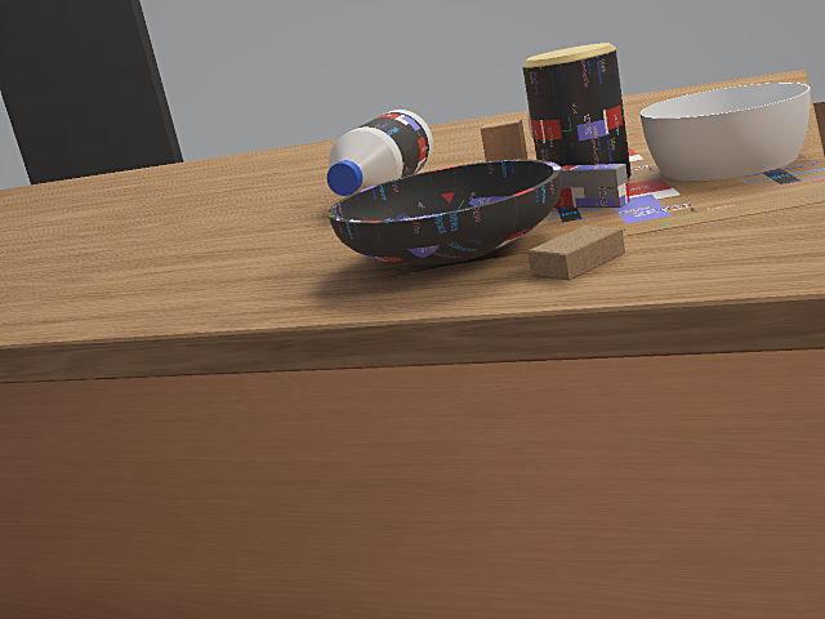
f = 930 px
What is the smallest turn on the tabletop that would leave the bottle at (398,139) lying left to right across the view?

72 deg

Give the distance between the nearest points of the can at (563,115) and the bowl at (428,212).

0.054 m

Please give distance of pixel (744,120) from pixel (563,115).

0.132 m

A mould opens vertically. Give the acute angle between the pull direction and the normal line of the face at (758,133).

81 deg

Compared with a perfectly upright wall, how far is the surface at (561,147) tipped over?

0 deg

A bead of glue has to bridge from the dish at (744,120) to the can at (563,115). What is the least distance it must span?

0.013 m

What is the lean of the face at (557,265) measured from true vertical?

0 deg

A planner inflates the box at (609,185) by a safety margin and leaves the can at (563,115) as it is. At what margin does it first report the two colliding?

0.012 m

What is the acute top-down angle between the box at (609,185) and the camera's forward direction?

45 deg

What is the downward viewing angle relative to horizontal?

18 deg

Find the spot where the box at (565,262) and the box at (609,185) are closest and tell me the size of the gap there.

0.099 m

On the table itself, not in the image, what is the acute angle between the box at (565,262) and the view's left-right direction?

40 deg

